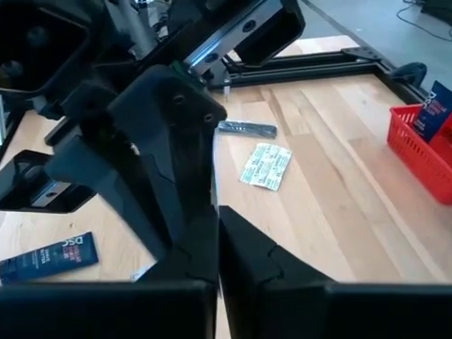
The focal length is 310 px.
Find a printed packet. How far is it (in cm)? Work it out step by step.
Pixel: (266, 167)
Edges: (249, 159), (284, 173)
Size in the image = √((284 − 249)² + (173 − 159)²) = 38 px
Physical size ≈ 5.5 cm
Depth = focal length × physical size / size in the image = 310 × 5.5 / 38 = 44.9 cm
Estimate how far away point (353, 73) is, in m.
0.620
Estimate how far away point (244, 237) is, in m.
0.079
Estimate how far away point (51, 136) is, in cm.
15.4
